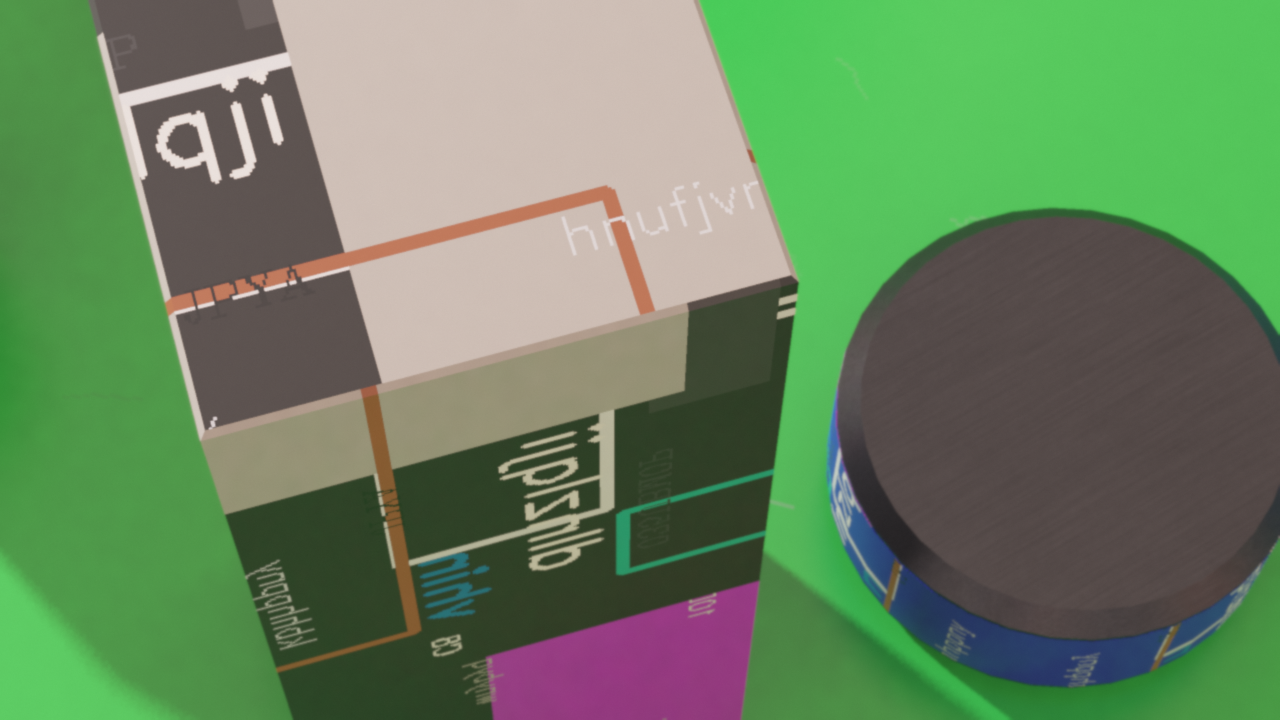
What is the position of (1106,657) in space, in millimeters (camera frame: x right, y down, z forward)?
(83, 53, 516)

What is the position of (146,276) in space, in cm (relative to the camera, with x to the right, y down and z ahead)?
(-9.7, -1.6, 56.8)

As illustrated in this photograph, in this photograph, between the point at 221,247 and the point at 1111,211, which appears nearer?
the point at 221,247

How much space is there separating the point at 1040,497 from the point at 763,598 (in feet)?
0.195

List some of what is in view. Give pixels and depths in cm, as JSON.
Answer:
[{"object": "can", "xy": [1059, 446], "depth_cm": 51.7}]

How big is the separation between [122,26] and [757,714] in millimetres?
223

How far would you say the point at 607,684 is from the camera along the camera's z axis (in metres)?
0.459

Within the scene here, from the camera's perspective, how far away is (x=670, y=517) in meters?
0.400

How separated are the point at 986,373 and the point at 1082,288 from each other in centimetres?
2.5

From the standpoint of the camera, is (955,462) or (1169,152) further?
(1169,152)

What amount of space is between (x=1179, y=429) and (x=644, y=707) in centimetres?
11.4

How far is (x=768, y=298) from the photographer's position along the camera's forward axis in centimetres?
34.4

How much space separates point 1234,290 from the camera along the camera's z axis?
531 mm

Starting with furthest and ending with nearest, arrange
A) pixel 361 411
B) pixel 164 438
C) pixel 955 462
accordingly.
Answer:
pixel 164 438 → pixel 955 462 → pixel 361 411

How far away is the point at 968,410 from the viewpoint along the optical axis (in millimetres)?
520

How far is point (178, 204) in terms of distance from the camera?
1.133 ft

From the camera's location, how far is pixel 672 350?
0.350 metres

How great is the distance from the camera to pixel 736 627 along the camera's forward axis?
17.80 inches
